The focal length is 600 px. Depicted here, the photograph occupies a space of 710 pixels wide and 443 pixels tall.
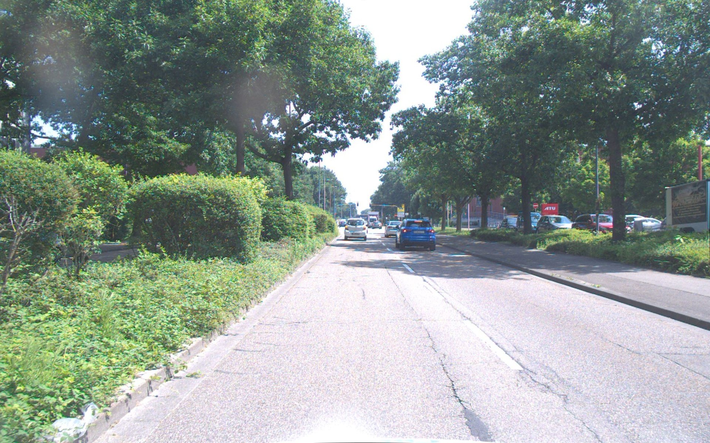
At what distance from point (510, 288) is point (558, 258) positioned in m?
8.12

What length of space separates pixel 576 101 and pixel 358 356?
17681 millimetres

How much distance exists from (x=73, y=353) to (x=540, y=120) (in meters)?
22.5

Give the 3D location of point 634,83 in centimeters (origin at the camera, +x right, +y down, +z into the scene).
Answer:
(871, -409, 1903)

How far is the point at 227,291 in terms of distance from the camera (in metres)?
8.67

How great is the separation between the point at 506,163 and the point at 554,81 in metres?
11.9

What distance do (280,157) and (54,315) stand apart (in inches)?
1066

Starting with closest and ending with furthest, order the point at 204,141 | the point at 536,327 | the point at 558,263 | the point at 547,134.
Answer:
the point at 536,327 → the point at 558,263 → the point at 547,134 → the point at 204,141

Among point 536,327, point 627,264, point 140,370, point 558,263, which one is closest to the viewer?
point 140,370

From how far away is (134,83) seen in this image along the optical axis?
21210mm

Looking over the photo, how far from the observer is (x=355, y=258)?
77.2ft

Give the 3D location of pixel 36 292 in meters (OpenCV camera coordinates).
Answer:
(-3.95, 0.87, 7.27)

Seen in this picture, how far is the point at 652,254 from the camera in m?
16.8

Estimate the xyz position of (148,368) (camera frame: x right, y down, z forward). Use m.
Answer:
(-1.81, 1.22, 5.09)

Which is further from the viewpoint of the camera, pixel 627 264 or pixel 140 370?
pixel 627 264

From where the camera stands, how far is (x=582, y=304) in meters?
11.4

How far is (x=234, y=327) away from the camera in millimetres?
8255

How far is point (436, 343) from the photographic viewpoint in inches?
294

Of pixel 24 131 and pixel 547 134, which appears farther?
pixel 24 131

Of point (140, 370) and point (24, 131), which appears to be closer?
point (140, 370)

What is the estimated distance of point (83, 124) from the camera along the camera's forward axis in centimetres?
3915

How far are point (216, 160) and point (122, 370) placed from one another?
45.3m

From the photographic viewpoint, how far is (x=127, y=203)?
1115cm
